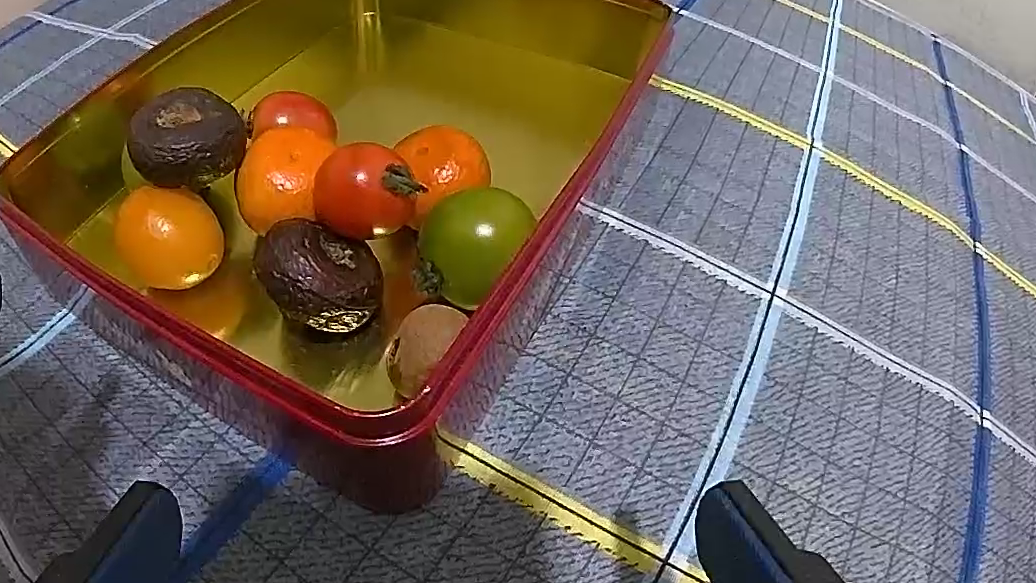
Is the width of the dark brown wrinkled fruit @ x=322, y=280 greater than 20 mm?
yes
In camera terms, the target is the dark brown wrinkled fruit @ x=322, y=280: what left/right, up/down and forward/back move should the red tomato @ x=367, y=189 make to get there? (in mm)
left 12 mm, then down 26 mm, then back 4 mm
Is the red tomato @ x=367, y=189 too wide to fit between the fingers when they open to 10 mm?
yes
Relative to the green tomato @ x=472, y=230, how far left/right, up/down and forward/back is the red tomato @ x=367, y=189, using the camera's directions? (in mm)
left 30 mm, then up 12 mm, then forward 1 mm
